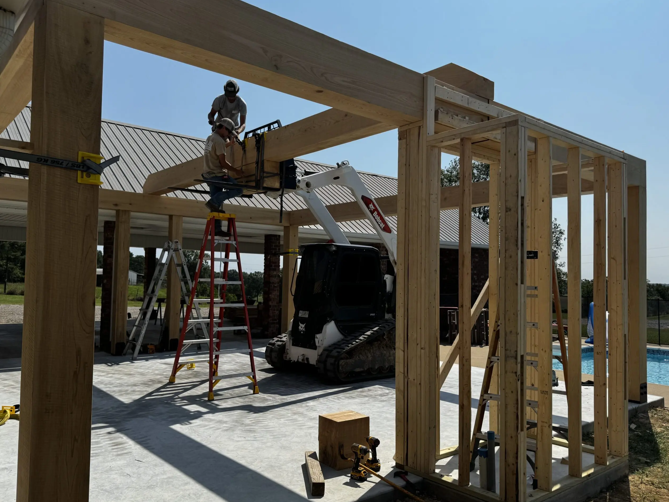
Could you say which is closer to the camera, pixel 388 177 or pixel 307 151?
pixel 307 151

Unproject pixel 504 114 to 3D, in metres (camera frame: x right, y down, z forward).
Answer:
(1.70, -1.36, 5.28)

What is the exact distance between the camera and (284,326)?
42.0 feet

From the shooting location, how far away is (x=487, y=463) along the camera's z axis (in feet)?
13.0

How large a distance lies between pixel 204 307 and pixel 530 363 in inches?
349

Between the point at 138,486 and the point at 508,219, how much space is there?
11.1 feet

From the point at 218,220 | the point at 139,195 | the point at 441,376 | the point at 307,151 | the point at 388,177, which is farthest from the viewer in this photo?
the point at 388,177

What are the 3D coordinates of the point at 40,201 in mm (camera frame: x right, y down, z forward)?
(-1400, -235, 2454)

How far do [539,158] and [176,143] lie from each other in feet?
37.3

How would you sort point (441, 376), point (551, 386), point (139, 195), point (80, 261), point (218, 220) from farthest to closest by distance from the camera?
1. point (139, 195)
2. point (218, 220)
3. point (441, 376)
4. point (551, 386)
5. point (80, 261)

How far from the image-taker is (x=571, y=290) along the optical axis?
4.46 m

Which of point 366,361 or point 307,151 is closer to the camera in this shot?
point 307,151

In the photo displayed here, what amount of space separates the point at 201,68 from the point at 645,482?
5102 mm

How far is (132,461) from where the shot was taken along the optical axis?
4423 mm

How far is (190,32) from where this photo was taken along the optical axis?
3.08m

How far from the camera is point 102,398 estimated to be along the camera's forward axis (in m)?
6.67

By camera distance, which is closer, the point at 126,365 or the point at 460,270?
the point at 460,270

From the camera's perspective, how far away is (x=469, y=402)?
4.11m

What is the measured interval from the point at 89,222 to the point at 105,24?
43.2 inches

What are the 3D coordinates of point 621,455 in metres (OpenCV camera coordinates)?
(2.69, 1.92, 4.94)

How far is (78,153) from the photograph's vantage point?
2.58 meters

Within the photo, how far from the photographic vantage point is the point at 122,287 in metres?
10.4

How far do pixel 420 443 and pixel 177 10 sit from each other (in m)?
3.63
